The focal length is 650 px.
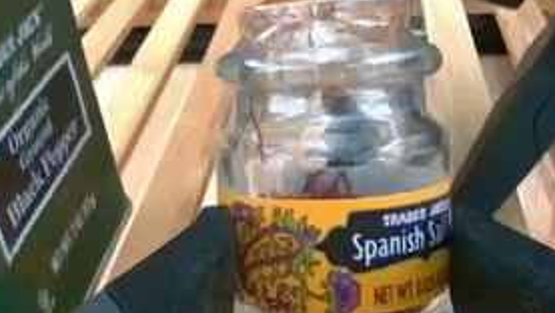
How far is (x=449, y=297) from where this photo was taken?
10.0cm

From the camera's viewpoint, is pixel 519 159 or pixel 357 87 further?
pixel 519 159

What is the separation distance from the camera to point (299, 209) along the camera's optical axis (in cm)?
9.3

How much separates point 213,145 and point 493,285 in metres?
0.114

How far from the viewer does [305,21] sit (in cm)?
9.9

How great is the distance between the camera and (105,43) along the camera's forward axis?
254 mm

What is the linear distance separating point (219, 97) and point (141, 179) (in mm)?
44

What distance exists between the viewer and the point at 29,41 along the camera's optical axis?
113mm

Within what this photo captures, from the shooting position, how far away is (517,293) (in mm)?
76

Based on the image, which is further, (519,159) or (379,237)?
(519,159)

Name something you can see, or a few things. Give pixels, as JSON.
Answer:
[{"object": "small clear saffron jar", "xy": [337, 171]}]

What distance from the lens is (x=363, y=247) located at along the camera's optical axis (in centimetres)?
9.3

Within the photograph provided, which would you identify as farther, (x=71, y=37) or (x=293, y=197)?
(x=71, y=37)

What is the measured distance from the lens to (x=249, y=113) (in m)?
0.099

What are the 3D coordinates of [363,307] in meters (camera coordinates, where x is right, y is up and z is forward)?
(0.012, -0.022, 0.095)

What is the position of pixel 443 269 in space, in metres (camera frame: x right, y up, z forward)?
(0.025, -0.017, 0.098)

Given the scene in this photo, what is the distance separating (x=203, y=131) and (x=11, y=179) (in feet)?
0.278

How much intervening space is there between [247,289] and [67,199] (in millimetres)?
50
